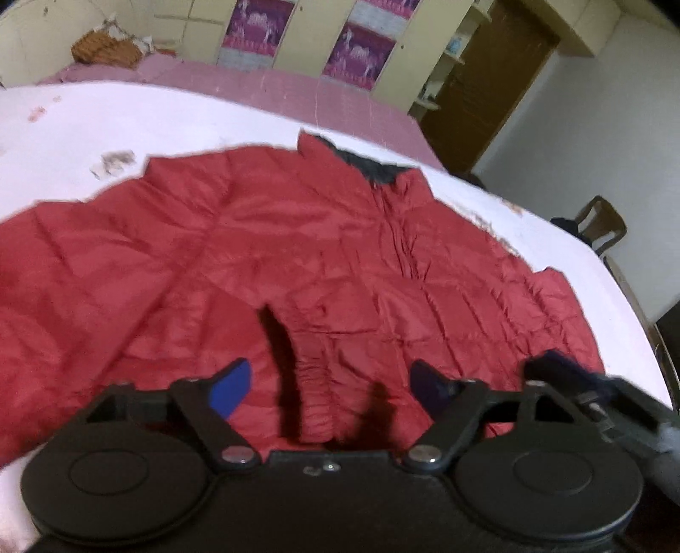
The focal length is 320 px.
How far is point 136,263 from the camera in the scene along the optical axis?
15.7 centimetres

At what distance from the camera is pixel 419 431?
163mm

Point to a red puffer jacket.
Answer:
(255,255)

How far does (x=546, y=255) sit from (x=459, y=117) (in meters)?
2.593

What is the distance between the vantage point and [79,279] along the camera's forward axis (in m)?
0.134

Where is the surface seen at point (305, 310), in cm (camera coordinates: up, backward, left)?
(-1.6, -19.0, 1.6)

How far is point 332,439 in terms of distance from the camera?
0.472 ft

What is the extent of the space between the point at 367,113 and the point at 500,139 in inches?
78.79

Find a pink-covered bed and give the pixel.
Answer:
[298,89]

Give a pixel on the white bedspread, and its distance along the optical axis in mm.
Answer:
[128,119], 264 mm

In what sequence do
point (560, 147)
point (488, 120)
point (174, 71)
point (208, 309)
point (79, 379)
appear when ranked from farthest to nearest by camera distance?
1. point (488, 120)
2. point (560, 147)
3. point (174, 71)
4. point (208, 309)
5. point (79, 379)

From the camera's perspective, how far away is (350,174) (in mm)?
309

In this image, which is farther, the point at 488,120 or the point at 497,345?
the point at 488,120

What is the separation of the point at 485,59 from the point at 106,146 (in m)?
2.937

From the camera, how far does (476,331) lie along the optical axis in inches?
9.53

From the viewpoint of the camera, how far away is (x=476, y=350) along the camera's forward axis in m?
0.227

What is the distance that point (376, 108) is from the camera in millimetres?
1564

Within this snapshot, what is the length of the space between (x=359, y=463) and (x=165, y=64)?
1770 millimetres

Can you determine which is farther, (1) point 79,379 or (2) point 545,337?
(2) point 545,337

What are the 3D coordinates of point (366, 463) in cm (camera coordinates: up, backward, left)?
(-3.9, -6.1, -0.8)

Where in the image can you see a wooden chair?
[604, 226]

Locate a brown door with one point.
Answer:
(489, 77)
